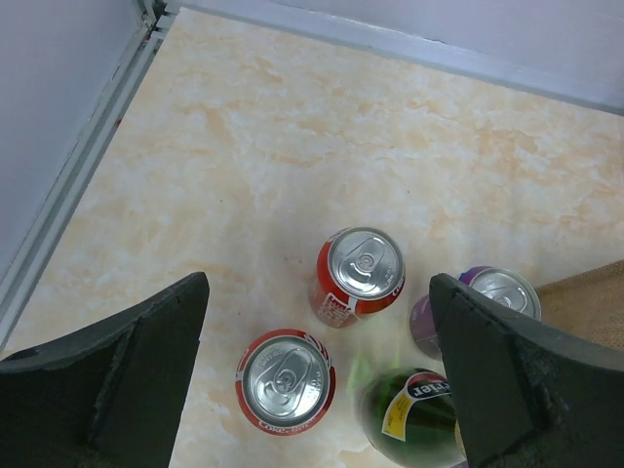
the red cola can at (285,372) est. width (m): 0.062
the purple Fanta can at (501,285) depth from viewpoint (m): 0.269
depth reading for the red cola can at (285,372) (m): 0.233
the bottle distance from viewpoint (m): 0.227
